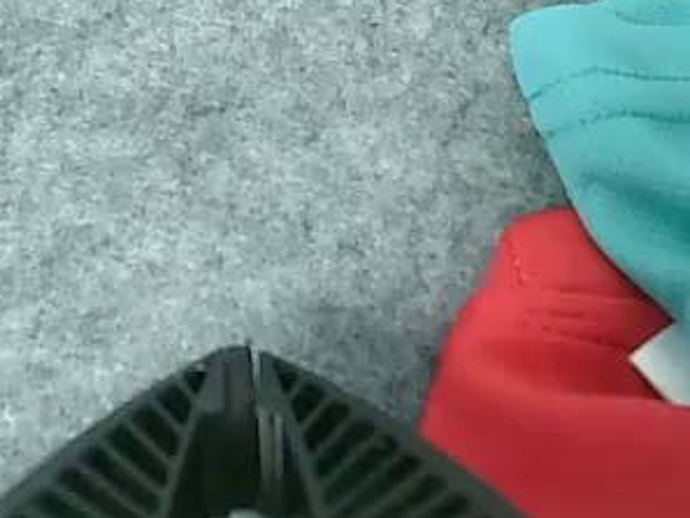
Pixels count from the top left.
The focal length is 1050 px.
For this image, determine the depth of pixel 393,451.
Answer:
The camera is separated from pixel 393,451 by 11.3 centimeters.
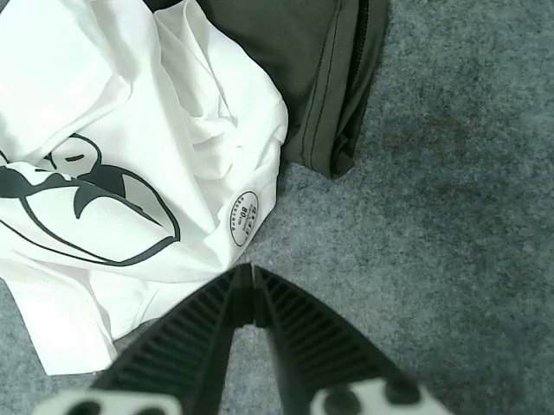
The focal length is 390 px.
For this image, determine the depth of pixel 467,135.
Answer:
The camera is separated from pixel 467,135 by 25.3 centimeters.
